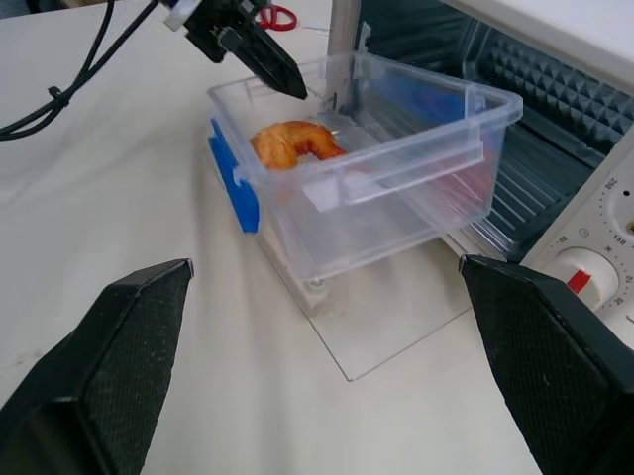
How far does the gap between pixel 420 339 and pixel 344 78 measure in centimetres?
25.0

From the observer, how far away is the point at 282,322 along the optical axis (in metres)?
0.283

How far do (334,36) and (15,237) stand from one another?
32.5cm

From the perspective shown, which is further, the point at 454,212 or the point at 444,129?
the point at 454,212

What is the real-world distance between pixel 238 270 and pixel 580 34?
10.36 inches

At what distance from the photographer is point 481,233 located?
0.978ft

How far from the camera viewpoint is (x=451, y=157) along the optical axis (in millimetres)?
223

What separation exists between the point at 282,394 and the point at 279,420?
0.052 feet

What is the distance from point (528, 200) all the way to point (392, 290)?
0.140m

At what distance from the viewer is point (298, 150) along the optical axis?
12.74 inches

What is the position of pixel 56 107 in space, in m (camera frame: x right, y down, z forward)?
(-0.245, -0.123, 0.375)

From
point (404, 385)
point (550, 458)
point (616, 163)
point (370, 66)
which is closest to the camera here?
point (550, 458)

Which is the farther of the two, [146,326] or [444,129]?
[444,129]

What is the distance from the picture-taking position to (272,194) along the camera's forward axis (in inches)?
7.94

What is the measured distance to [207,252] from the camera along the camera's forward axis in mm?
322

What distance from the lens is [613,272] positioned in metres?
0.217

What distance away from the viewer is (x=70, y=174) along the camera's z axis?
37.7cm

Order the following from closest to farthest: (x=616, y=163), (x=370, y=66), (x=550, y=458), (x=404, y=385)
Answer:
(x=550, y=458) < (x=616, y=163) < (x=404, y=385) < (x=370, y=66)

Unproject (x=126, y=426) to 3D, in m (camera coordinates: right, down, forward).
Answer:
(-0.031, 0.032, 0.064)

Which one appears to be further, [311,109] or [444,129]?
[311,109]

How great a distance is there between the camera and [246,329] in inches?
10.99

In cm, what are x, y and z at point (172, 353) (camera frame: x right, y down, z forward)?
(-3.1, 2.7, 8.7)
